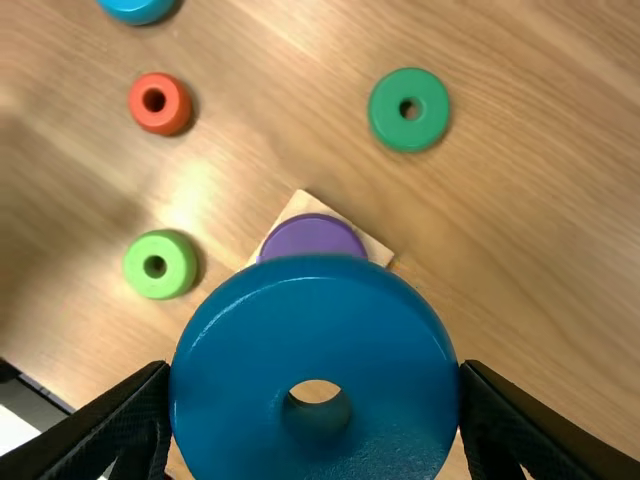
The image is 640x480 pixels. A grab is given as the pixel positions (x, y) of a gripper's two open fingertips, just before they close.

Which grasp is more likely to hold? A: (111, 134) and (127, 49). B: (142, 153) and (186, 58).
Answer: B

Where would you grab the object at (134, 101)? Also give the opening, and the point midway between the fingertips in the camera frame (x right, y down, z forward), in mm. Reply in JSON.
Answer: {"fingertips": [[144, 145], [185, 68]], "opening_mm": 65, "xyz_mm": [-112, -102, 291]}

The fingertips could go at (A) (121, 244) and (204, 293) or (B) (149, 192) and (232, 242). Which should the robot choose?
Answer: A

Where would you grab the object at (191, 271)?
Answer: [[148, 217], [183, 308]]

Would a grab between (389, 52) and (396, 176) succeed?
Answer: Yes

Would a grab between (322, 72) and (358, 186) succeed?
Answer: No

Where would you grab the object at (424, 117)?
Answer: [[363, 78], [445, 149]]

